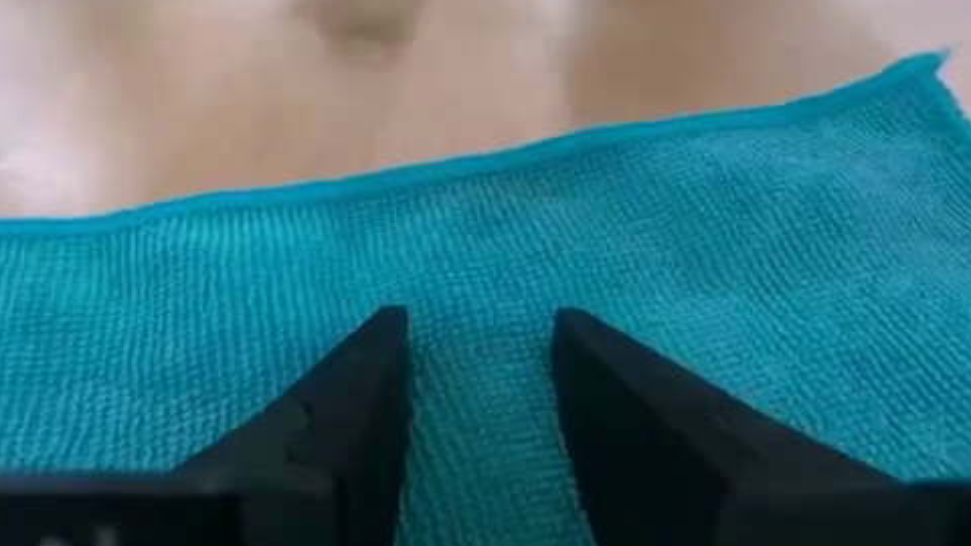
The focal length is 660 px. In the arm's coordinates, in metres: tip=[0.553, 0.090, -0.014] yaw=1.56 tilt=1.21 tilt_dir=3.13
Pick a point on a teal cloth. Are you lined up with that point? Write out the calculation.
Teal cloth: pixel (810, 239)
Going straight down, the gripper lands at: (478, 358)
Error right in the image ≈ 0.064 m
Error up in the image ≈ 0.023 m
Image right, in the arm's axes = (cos(yaw), sin(yaw)) = (cos(1.56), sin(1.56)) = (0.011, 1.000)
Image up, in the arm's axes = (-sin(yaw), cos(yaw)) = (-1.000, 0.011)
Move = error right × image right + error up × image up = 0.064 × (0.011, 1.000) + 0.023 × (-1.000, 0.011) = (-0.022, 0.064) m
New position = tip + move = (0.553, 0.090) + (-0.022, 0.064) = (0.531, 0.154) m
Distance to move = √((-0.022)² + 0.064²) = 0.068 m
Lined up (within 0.02 m)? 0.068 ≥ 0.02, so no
